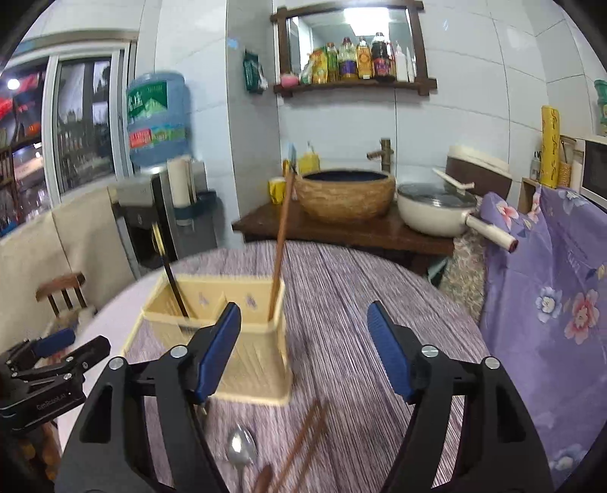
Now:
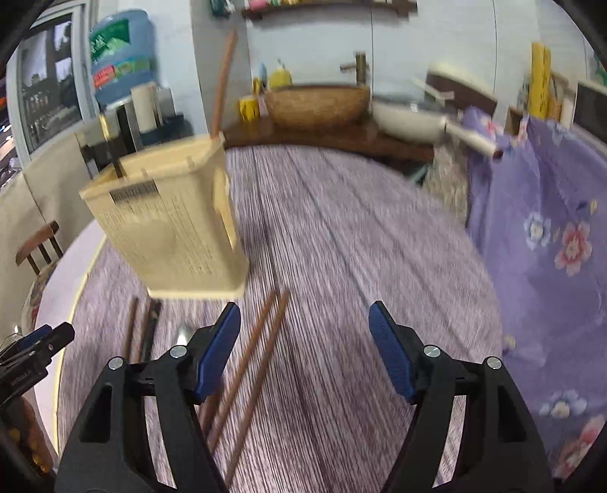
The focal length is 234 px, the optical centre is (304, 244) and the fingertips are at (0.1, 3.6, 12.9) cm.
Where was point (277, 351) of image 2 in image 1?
[318, 449]
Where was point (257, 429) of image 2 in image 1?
out of view
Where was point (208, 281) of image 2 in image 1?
[258, 388]
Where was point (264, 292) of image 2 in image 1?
[307, 401]
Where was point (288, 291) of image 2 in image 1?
[327, 401]
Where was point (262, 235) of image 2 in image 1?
[302, 346]
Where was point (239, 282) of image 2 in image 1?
[285, 391]
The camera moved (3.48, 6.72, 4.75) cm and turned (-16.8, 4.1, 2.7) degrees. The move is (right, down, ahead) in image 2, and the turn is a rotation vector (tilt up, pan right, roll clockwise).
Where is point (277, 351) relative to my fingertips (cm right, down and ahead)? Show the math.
Match in image 1: (318, 449)
Lens distortion: too large to triangulate
Estimated depth: about 19.8 cm
Right of the camera: about -2.5 cm
Down from the camera: about 9.8 cm
From the fingertips = (right, down, depth) - fingertips = (-2.5, 9.8, 19.8) - (0.1, 3.6, 12.9) = (-2.6, 6.2, 6.9) cm
Between the fingers? no
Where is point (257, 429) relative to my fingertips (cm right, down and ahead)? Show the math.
Match in image 1: out of view, so can't triangulate
Estimated depth: about 14.3 cm
Right of the camera: about -3.8 cm
Down from the camera: about 15.1 cm
From the fingertips = (right, down, depth) - fingertips = (-3.8, 15.1, 14.3) - (0.1, 3.6, 12.9) = (-3.9, 11.5, 1.4) cm
Between the fingers? no
